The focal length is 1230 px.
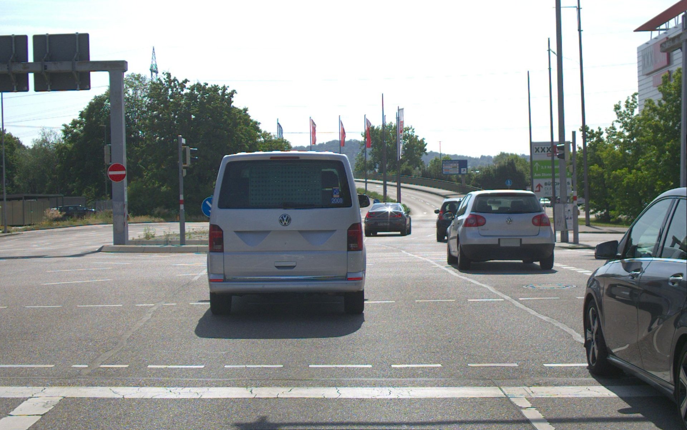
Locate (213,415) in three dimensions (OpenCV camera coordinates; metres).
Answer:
(-0.87, 1.38, 8.33)

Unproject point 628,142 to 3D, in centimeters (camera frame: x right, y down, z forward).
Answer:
(1741, -411, 7417)

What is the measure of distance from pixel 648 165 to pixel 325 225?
5014 cm

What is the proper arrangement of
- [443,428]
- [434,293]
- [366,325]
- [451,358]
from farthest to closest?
[434,293] > [366,325] > [451,358] > [443,428]

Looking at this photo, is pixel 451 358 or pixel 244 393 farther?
pixel 451 358

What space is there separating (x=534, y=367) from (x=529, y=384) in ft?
2.55

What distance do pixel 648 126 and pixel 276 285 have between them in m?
62.6

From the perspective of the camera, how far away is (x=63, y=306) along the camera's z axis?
16.3 m

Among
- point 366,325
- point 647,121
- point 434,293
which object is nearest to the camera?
point 366,325

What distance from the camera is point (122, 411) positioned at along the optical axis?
836 centimetres

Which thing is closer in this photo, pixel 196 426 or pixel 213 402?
pixel 196 426

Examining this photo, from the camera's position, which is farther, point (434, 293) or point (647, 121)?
point (647, 121)

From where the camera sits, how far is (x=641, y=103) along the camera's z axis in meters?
74.2

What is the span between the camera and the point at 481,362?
35.5 ft

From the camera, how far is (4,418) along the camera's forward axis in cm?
816

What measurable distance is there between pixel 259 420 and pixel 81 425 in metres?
1.17

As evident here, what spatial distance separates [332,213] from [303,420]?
5.54 meters

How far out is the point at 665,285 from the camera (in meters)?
8.06

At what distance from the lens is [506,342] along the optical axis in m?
12.1

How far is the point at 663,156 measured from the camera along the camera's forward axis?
61.9 metres

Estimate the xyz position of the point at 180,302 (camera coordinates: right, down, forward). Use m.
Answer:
(-2.18, 1.23, 16.58)

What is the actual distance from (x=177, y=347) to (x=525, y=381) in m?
3.60

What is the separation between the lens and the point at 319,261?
44.3 ft
